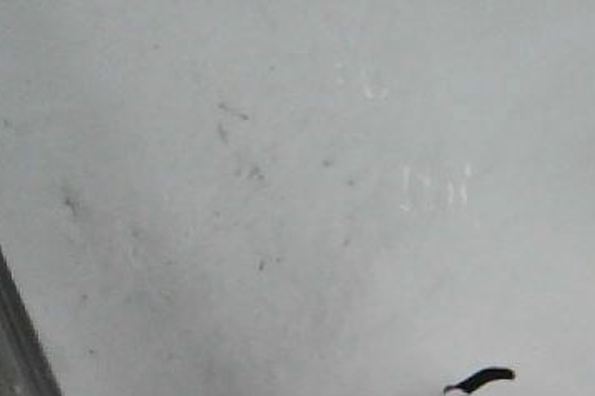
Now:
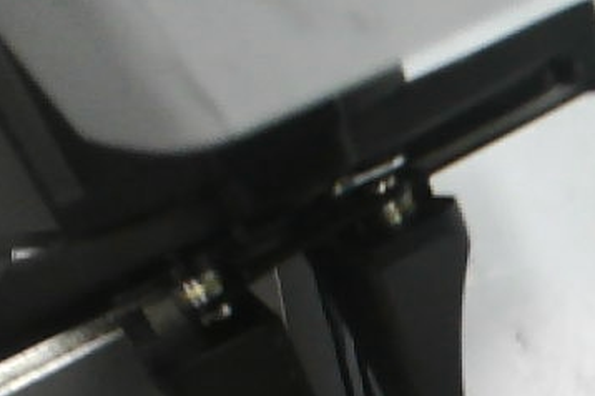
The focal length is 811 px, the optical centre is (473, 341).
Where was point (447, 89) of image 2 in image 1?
moved
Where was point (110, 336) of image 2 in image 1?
moved
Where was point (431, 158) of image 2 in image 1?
moved
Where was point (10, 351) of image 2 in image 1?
moved
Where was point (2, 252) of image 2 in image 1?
moved
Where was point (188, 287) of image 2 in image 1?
out of view
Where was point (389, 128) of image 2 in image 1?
moved
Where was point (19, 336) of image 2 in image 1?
moved
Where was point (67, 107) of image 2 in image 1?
moved
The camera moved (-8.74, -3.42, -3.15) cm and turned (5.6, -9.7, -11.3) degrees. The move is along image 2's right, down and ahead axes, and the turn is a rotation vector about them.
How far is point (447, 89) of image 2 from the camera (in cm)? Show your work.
Same point in image 1: it moved, so can't triangulate
Depth ≈ 13.6 cm
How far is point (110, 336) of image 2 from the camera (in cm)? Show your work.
Same point in image 1: it moved, so can't triangulate
Depth ≈ 14.0 cm
